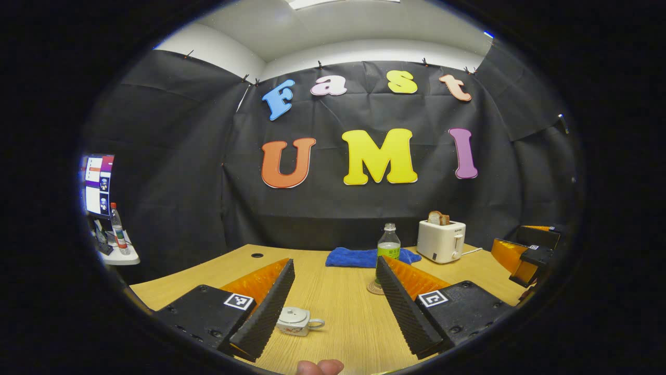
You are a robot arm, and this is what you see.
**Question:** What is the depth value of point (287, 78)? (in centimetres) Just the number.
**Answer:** 94.1

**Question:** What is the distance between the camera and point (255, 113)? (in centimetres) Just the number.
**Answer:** 91.5

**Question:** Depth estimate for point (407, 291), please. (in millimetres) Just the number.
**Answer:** 79

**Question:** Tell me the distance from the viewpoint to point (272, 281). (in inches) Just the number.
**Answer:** 3.9

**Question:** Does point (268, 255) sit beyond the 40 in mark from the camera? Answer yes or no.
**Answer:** No.

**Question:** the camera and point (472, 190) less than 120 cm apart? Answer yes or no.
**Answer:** Yes.

